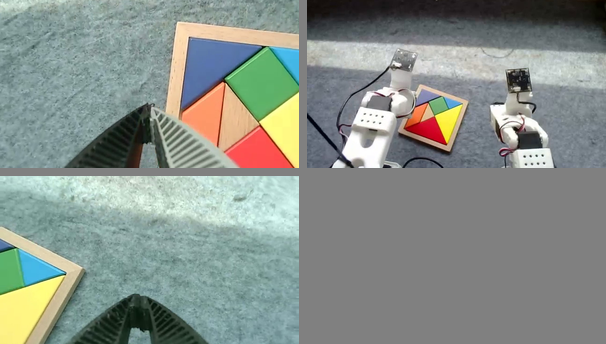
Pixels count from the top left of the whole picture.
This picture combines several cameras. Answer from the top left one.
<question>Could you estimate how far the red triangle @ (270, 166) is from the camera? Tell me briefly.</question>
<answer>15.5 cm or so.</answer>
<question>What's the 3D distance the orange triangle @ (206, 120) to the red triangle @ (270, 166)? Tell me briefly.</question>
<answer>Around 4.9 cm.</answer>
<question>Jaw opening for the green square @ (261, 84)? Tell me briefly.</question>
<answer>Probably around 3.4 cm.</answer>
